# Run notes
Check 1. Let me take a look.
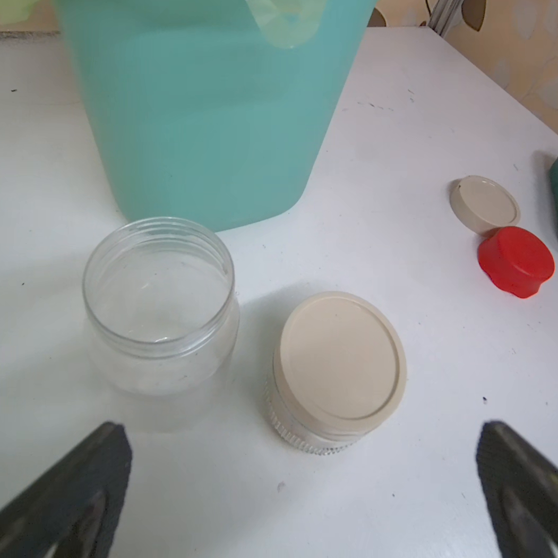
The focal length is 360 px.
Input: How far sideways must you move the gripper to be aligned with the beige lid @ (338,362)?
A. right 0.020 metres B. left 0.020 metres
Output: A. right 0.020 metres
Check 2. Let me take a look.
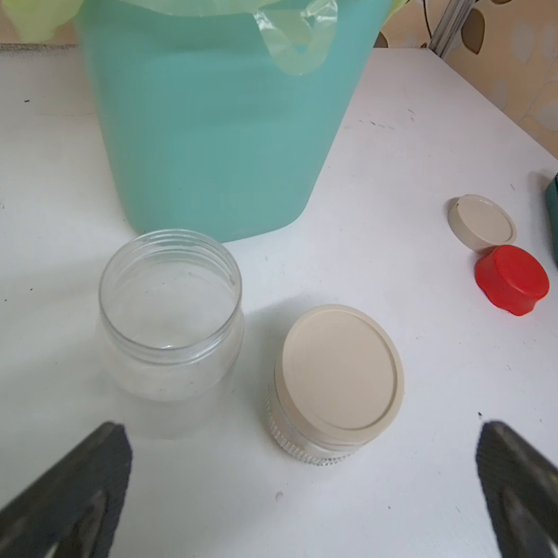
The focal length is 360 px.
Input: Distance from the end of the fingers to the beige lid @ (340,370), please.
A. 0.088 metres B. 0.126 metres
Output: B. 0.126 metres
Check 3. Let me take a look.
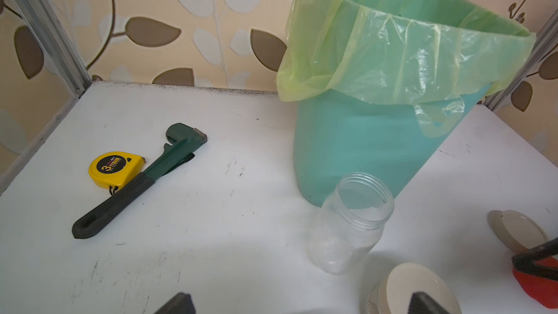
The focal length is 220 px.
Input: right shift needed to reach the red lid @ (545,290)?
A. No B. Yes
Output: B. Yes
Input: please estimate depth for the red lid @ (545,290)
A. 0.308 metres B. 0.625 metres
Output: A. 0.308 metres
